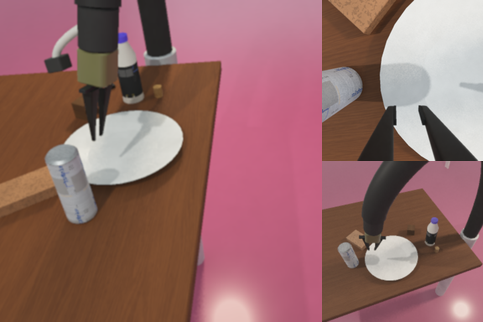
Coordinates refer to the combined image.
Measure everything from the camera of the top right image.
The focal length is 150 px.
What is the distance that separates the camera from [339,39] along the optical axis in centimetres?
22.0

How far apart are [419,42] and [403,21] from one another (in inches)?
1.29

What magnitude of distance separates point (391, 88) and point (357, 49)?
2.99 inches

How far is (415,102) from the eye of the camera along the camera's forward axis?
0.211m

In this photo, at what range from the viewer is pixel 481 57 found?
0.192 meters

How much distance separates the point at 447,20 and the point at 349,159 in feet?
0.856

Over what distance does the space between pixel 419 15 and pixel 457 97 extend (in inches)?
4.52

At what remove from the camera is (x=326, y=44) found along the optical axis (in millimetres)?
224

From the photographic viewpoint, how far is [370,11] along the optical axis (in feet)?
0.604

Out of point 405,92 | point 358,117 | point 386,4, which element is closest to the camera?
point 386,4

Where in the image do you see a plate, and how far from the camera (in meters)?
(447,73), 0.202 meters

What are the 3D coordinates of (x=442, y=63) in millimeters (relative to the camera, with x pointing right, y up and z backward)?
(50, 22, -200)

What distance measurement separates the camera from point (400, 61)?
19.9 cm

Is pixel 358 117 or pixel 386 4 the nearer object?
pixel 386 4

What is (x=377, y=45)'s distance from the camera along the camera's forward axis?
8.37 inches

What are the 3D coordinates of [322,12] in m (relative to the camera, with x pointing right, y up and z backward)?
(-0.115, 0.098, -0.216)

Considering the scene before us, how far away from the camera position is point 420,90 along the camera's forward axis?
0.211 metres
